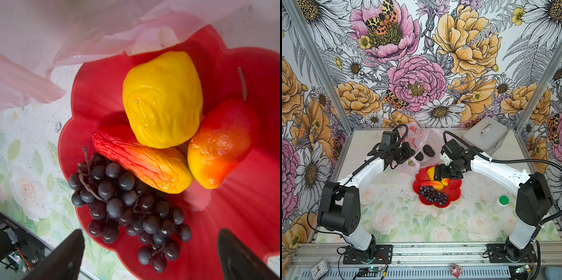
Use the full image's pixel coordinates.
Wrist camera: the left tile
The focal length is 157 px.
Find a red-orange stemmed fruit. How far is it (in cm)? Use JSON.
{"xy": [221, 143], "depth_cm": 12.6}
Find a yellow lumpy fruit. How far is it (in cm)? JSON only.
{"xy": [162, 99], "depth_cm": 11.2}
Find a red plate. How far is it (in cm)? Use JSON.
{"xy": [270, 194], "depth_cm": 13.9}
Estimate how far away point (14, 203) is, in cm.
34.3
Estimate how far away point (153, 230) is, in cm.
16.5
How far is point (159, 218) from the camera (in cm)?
17.6
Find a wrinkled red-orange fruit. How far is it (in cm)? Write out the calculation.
Position in the image: (142, 167)
Edge pixels: (93, 135), (193, 180)
Size in pixels = √((193 − 93)² + (180 − 135)²) = 110 px
Actual size ≈ 12.0 cm
Depth = focal length × actual size / size in pixels = 157 × 12.0 / 110 = 17.1 cm
